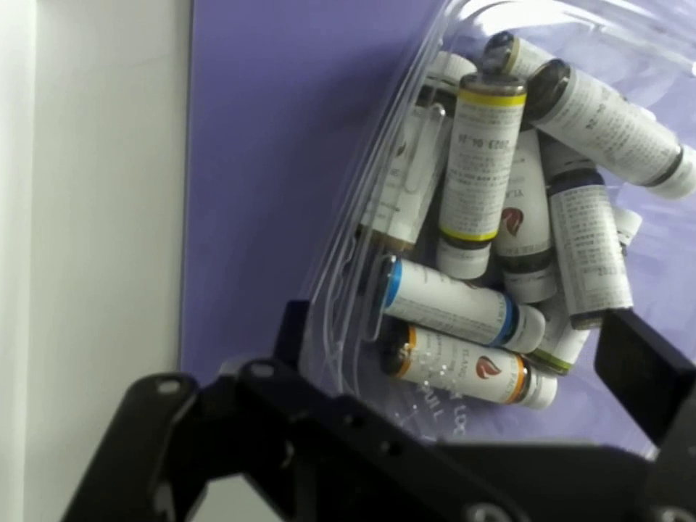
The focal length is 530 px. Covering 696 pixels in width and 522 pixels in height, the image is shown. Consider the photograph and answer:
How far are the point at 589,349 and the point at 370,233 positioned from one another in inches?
5.15

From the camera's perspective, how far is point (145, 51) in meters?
0.20

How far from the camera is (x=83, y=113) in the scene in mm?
198

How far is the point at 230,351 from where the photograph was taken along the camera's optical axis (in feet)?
0.74

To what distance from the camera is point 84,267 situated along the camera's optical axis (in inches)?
8.17

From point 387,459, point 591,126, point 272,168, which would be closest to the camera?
point 387,459

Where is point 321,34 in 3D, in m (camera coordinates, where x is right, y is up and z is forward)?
(-0.010, 0.089, 0.210)

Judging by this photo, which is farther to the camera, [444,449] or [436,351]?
[436,351]

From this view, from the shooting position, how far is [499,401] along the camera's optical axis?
0.23m

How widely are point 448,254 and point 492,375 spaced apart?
5.5cm

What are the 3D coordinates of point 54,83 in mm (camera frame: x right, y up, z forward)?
(-106, 64, 195)

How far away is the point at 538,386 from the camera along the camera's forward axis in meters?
0.23

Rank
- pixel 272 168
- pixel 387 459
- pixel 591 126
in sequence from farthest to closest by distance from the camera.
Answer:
1. pixel 272 168
2. pixel 591 126
3. pixel 387 459

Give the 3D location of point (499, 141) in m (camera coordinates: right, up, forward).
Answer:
(0.053, 0.042, 0.187)

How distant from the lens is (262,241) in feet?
0.72

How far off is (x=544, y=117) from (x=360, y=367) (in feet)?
0.42

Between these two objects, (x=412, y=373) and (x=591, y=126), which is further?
(x=412, y=373)

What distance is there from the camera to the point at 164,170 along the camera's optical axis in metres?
0.21

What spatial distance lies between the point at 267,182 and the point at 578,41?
0.14m

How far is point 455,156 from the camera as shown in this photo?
0.645 feet

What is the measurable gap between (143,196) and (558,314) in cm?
17.8

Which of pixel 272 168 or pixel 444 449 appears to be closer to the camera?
pixel 444 449

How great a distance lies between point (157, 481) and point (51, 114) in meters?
0.16
